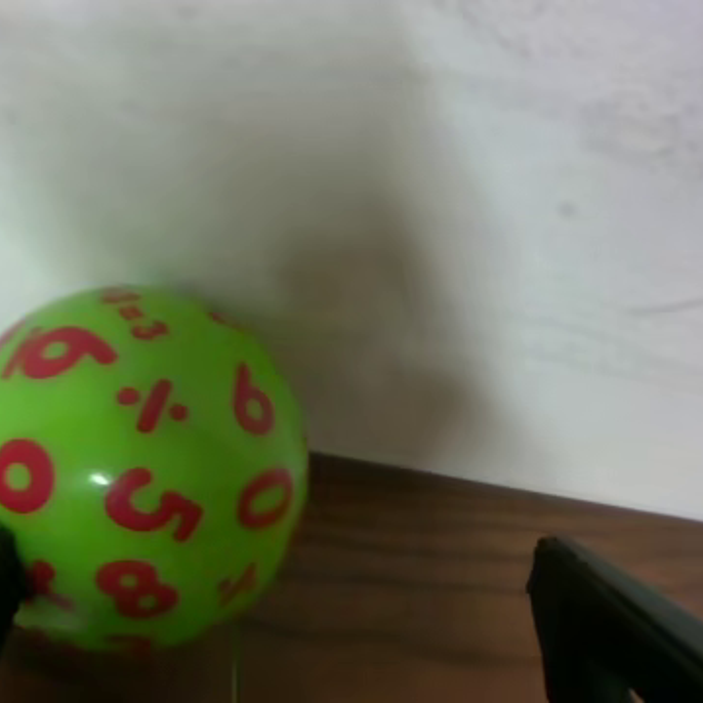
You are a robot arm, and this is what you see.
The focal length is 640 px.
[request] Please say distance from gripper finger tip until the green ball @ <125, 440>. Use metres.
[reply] Something like 0.030 metres.
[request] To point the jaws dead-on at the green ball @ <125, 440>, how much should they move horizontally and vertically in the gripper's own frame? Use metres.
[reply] Shift 0.021 metres to the left and 0.021 metres up.
